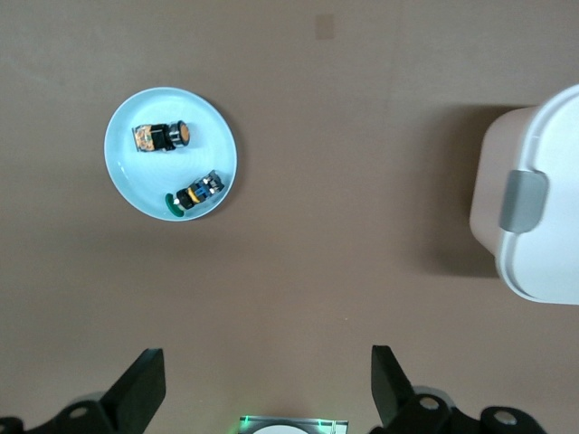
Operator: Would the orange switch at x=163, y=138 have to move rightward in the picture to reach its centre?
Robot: yes
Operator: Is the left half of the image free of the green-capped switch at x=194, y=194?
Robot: no
